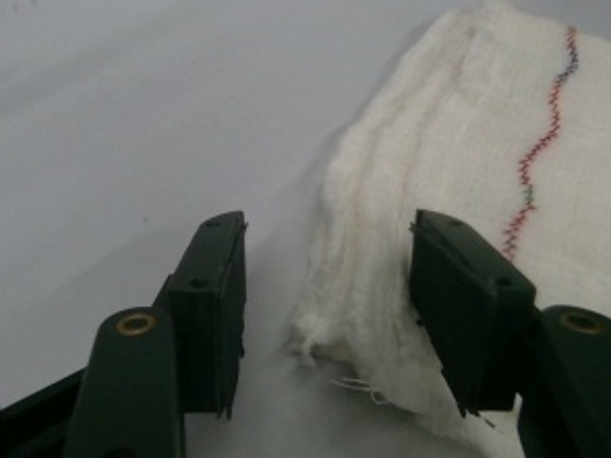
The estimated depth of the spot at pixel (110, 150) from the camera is 128 mm.
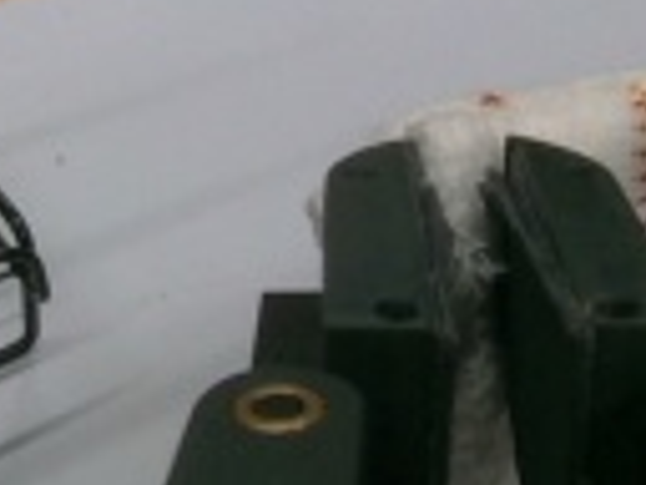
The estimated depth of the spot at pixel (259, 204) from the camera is 361 mm.
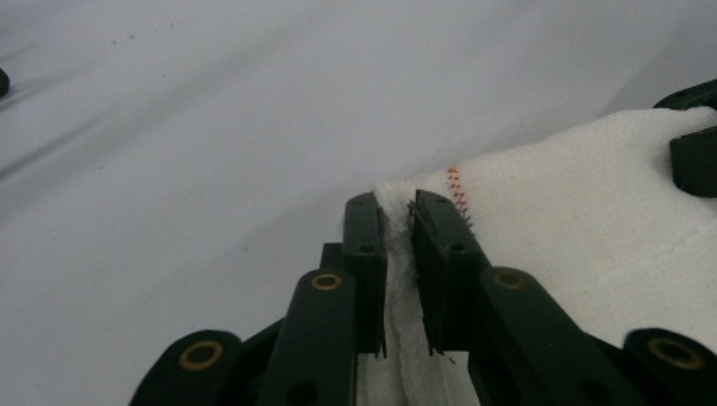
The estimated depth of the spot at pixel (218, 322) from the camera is 102 mm.
